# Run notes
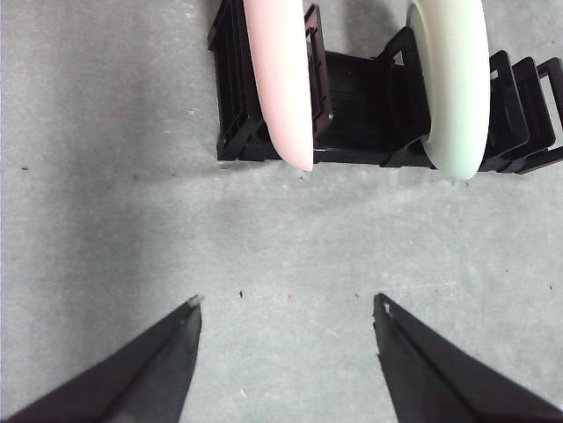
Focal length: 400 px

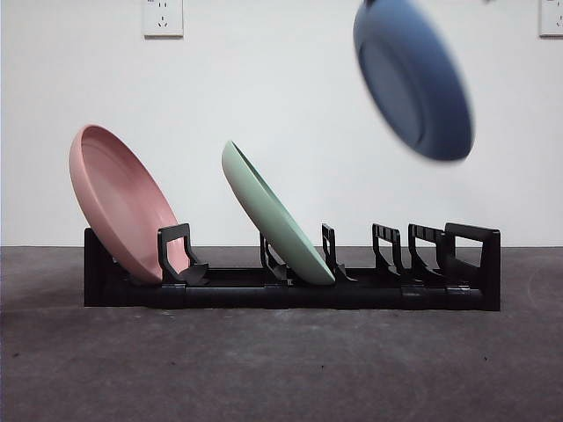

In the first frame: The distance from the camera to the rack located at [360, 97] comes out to 42 cm.
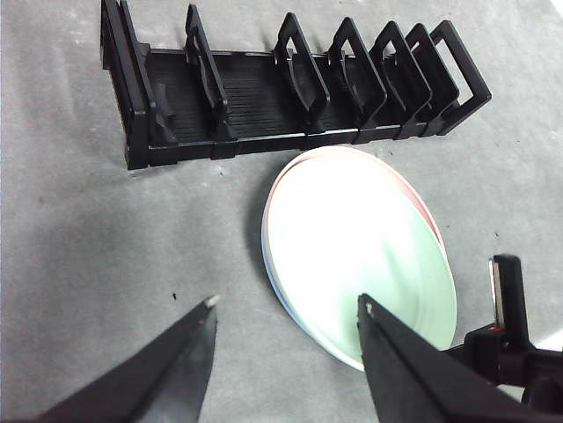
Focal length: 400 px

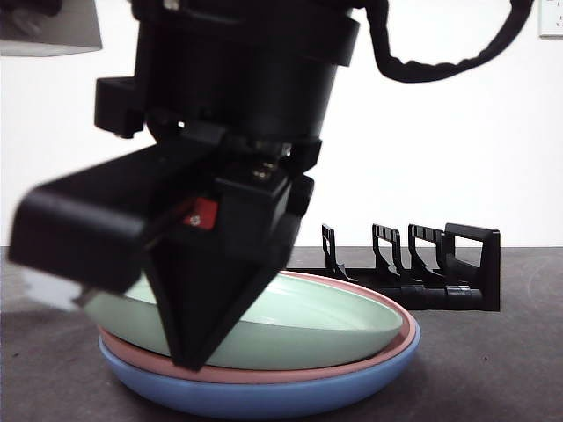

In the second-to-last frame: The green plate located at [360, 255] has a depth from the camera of 40 cm.
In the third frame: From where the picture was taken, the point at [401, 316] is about 38 cm away.
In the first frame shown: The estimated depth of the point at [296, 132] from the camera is 24 cm.
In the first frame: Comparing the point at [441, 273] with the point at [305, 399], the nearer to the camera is the point at [305, 399].
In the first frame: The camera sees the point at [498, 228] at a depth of 47 cm.
